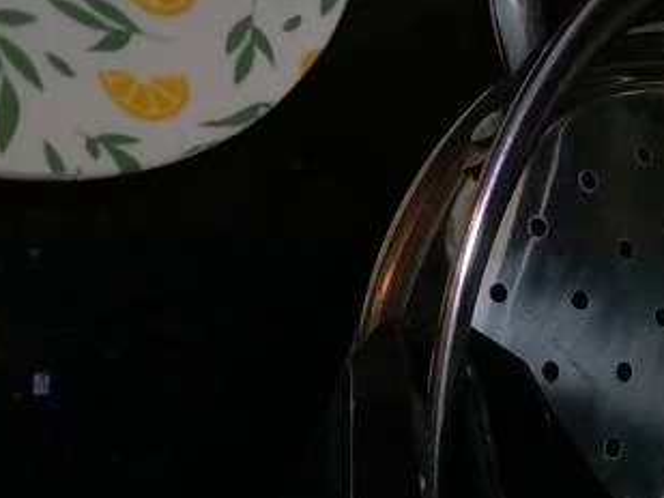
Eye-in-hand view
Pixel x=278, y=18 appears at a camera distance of 22.8 centimetres.
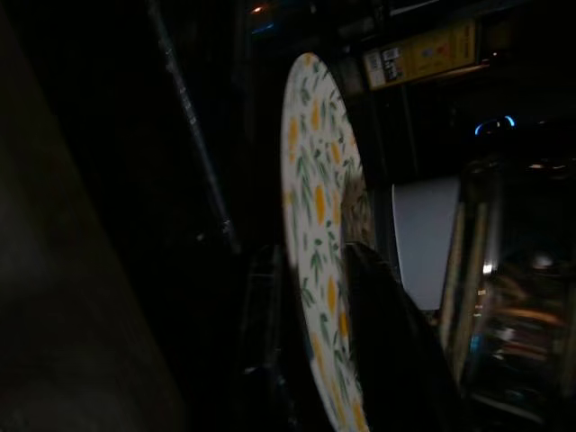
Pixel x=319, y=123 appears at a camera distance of 18.2 centimetres.
